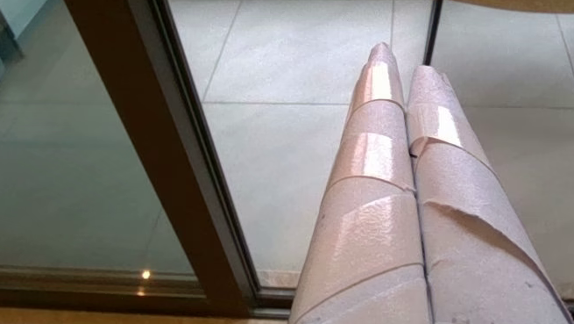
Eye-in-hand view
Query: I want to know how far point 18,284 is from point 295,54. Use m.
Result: 1.119 m
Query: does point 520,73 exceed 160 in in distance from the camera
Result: no
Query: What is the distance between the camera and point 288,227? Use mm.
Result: 1542 mm
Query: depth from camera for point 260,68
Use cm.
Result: 200.2 cm
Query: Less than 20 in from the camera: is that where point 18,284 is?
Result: no
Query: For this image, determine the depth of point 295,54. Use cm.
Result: 201.9 cm
